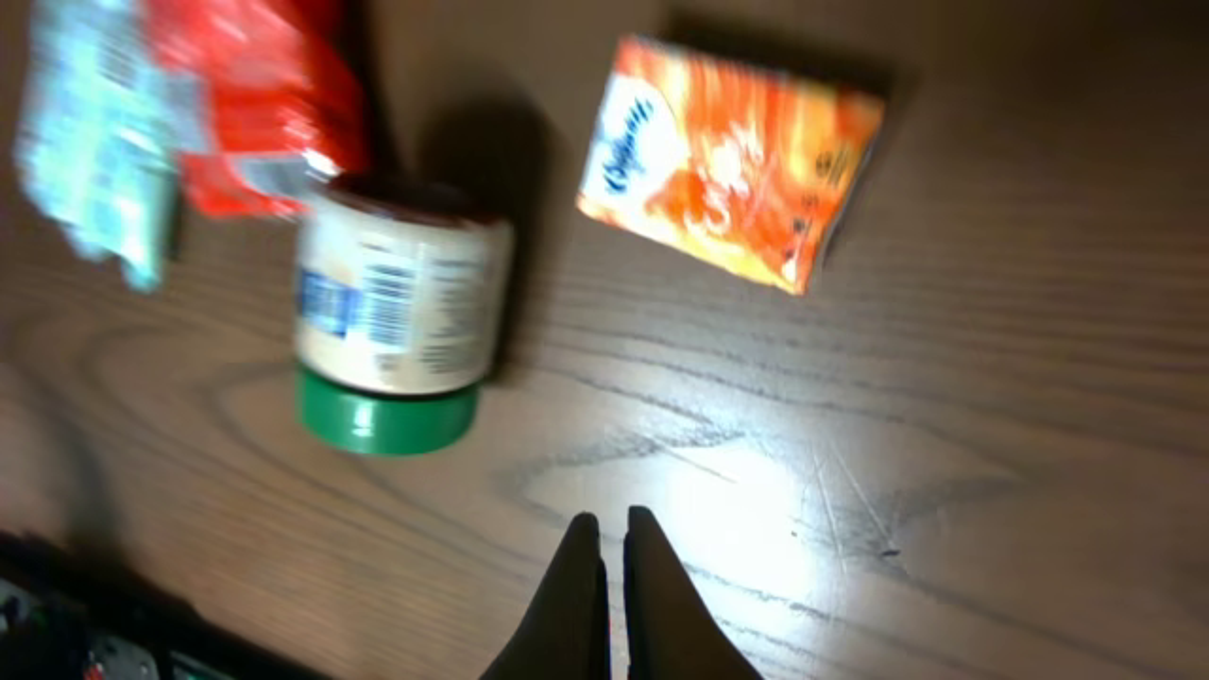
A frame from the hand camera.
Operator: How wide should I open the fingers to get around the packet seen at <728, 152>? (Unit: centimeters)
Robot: 7.2
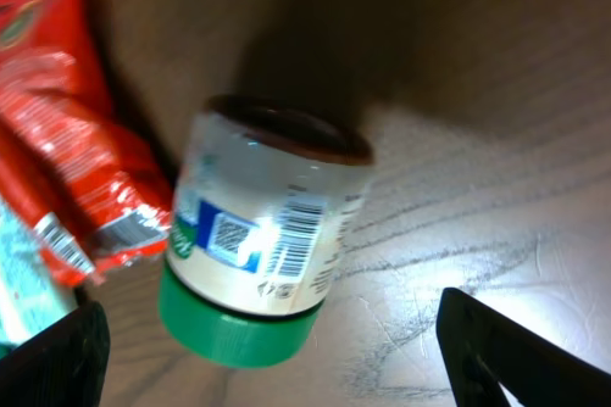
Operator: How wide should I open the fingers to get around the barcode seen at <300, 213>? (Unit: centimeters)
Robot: 1.1
